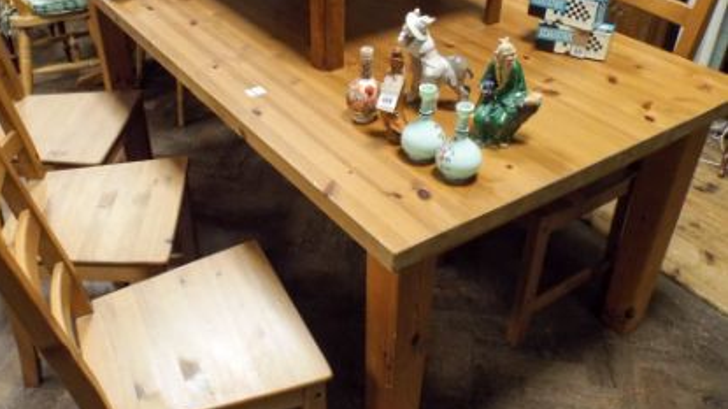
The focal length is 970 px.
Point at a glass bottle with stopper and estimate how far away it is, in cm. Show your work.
Pixel: (393, 97)
Edges: (392, 141), (395, 48)
Apparent size = sqrt((395 - 392)^2 + (141 - 48)^2) = 93 px
Physical size: about 22.7 cm
Depth = focal length * physical size / apparent size = 970 * 22.7 / 93 = 236.8 cm
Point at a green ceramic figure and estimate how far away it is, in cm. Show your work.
Pixel: (504, 99)
Edges: (497, 144), (507, 39)
Apparent size = sqrt((507 - 497)^2 + (144 - 39)^2) = 105 px
Physical size: about 25.4 cm
Depth = focal length * physical size / apparent size = 970 * 25.4 / 105 = 234.6 cm
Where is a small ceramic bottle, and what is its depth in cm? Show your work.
Pixel: (460, 151)
Edges: (456, 183), (467, 102)
Apparent size = sqrt((467 - 456)^2 + (183 - 102)^2) = 82 px
Physical size: about 18.6 cm
Depth = focal length * physical size / apparent size = 970 * 18.6 / 82 = 220.0 cm
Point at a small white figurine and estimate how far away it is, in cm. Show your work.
Pixel: (430, 58)
Edges: (406, 16), (460, 99)
Apparent size = sqrt((460 - 406)^2 + (99 - 16)^2) = 99 px
Physical size: about 25.0 cm
Depth = focal length * physical size / apparent size = 970 * 25.0 / 99 = 244.9 cm
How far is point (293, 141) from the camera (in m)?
2.42
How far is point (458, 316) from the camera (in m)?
3.32
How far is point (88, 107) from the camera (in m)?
3.39
